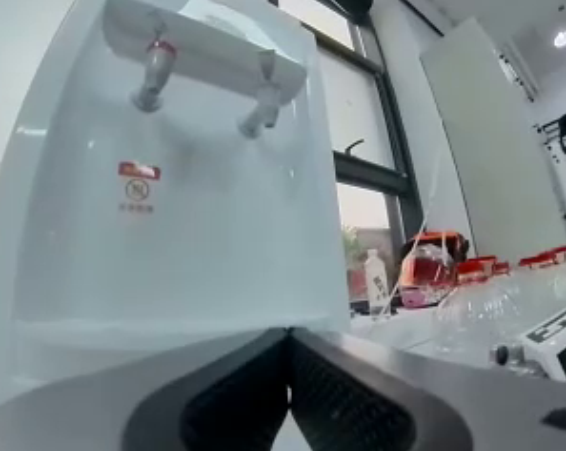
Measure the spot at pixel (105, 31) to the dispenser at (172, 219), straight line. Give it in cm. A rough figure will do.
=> 19 cm
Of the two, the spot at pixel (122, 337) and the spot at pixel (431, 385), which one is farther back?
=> the spot at pixel (122, 337)
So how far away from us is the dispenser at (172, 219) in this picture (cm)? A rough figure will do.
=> 23 cm
